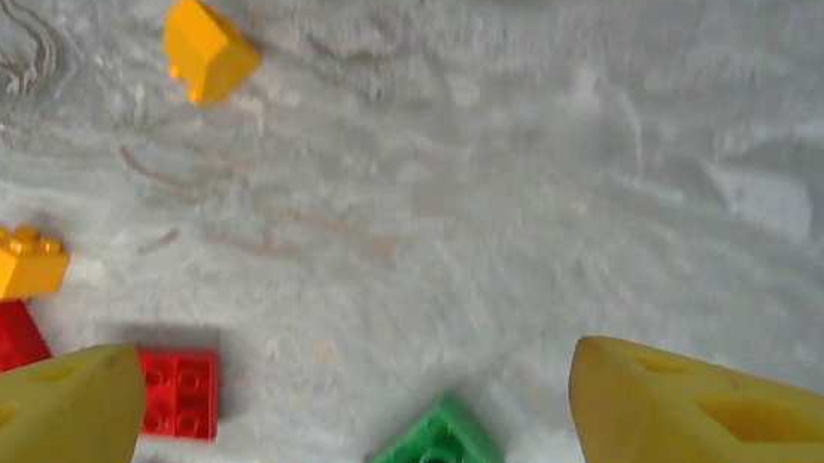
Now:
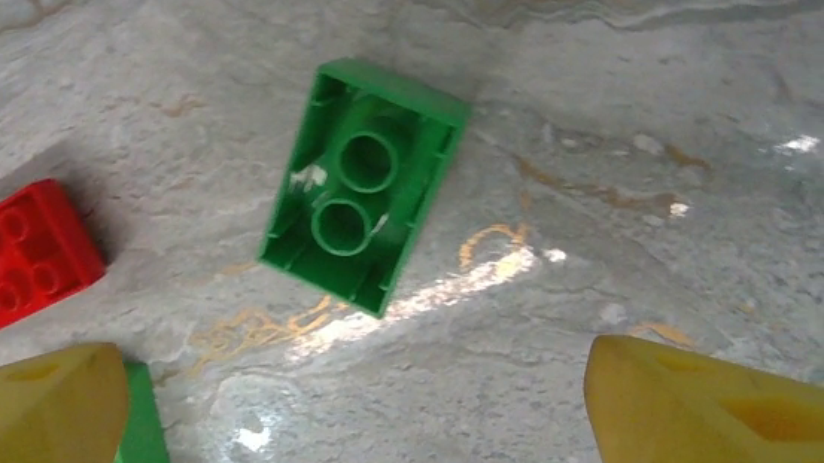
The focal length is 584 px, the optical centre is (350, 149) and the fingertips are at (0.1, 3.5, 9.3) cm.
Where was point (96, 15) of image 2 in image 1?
[301, 271]
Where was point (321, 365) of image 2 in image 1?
out of view
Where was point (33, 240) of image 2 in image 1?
[196, 395]
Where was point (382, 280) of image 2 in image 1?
out of view
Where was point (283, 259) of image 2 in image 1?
out of view
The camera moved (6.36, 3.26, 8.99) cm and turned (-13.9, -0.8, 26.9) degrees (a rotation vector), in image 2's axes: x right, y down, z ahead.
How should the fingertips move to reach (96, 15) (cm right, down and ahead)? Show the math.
In image 1: (301, 271)
Lens distortion: small
With the camera's turn undone = (301, 271) rotated by (13.9, 0.8, -26.9) degrees = (337, 139)
Shift in x = 337 - 96 = 241 px
Pixels from centre = 337 - 350 = -13 px
Depth = (focal length * move right - pixels from centre * move ahead) / shift = (584 * 6.36 - (-13) * 8.99) / 241 = (3714.24 - (-116.87)) / 241 = 3831.11 / 241 = 15.9 cm
Right of the camera = (x - centre x) * depth / focal length = (96 - 350) * 15.9 / 584 = -6.9 cm
Down from the camera = (y - centre y) * depth / focal length = (15 - 149) * 15.9 / 584 = -3.6 cm
From the fingertips = (right, down, depth) - fingertips = (-6.9, -3.6, 15.9) - (0.1, 3.5, 9.3) = (-7.0, -7.1, 6.6) cm
Between the fingers? no
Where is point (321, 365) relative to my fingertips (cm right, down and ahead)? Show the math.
In image 1: out of view, so can't triangulate
Estimated depth ~ 16.3 cm
Right of the camera = (x - centre x) * depth / focal length = (321 - 350) * 16.3 / 584 = -0.8 cm
Down from the camera = (y - centre y) * depth / focal length = (365 - 149) * 16.3 / 584 = 6.0 cm
From the fingertips = (right, down, depth) - fingertips = (-0.8, 6.0, 16.3) - (0.1, 3.5, 9.3) = (-0.9, 2.5, 7.0) cm
Between the fingers? no
